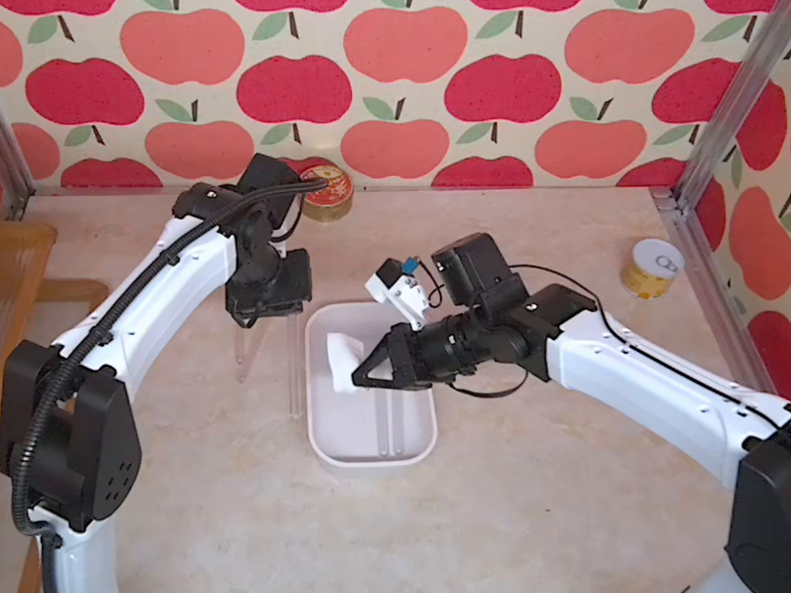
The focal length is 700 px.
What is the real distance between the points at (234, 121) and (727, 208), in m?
0.84
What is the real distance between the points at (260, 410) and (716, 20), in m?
0.87
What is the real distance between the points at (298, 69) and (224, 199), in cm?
50.8
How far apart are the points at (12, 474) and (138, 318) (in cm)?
14.7
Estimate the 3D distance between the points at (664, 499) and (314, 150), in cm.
74.0
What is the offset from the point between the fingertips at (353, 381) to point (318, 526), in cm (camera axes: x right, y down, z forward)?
-4.1, 19.2, 6.3
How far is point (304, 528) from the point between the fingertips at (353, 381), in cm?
21.1
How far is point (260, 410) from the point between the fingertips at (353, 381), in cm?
21.2
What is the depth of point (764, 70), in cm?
103.7
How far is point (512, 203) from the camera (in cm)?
122.5
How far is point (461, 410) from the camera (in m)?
0.97
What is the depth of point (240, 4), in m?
1.01
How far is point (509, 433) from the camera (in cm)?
94.5
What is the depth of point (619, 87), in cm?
110.7
